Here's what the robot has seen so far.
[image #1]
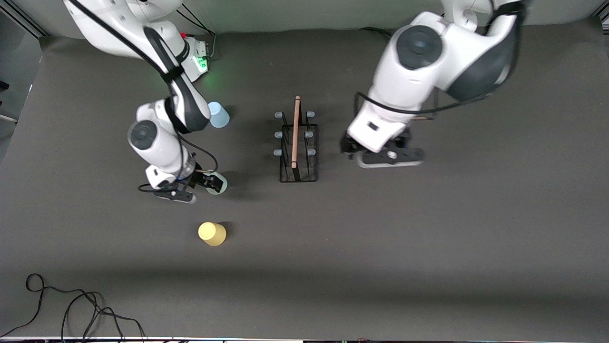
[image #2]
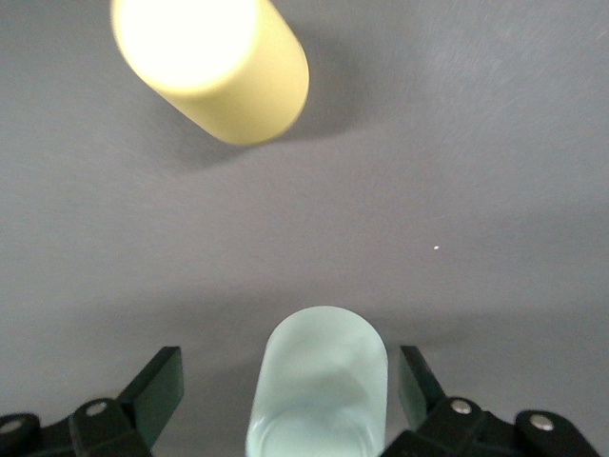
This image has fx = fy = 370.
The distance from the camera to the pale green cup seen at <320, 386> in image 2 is 5.8 in.
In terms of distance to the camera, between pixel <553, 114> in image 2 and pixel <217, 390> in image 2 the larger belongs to pixel <217, 390> in image 2.
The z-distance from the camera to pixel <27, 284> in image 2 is 9.4 in.
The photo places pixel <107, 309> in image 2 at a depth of 9.3 in.
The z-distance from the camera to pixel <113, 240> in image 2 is 9.1 in.
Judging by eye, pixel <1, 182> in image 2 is 9.2 in from the camera.
